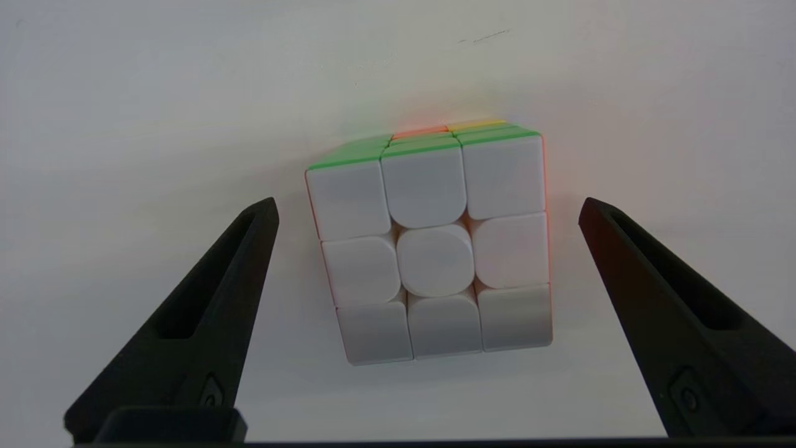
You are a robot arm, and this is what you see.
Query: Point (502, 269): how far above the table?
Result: 55 millimetres.
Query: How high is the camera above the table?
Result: 148 millimetres.
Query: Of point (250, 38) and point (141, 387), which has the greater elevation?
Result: Point (141, 387).
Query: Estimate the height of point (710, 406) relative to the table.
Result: 88 millimetres.
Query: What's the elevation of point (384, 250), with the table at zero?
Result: 55 millimetres.
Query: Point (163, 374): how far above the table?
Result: 94 millimetres.
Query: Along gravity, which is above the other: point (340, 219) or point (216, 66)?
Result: Point (340, 219).
